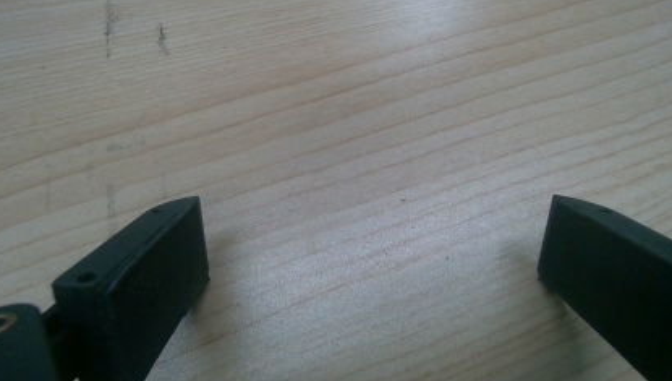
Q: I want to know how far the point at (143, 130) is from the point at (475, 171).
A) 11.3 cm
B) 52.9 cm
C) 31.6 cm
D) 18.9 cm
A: A
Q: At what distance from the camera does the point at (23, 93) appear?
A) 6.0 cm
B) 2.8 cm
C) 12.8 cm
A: C
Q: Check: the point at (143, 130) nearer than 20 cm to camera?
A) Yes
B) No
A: A
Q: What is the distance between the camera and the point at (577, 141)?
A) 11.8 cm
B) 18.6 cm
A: A
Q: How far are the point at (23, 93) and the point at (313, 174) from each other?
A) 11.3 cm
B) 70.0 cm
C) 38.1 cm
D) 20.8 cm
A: A
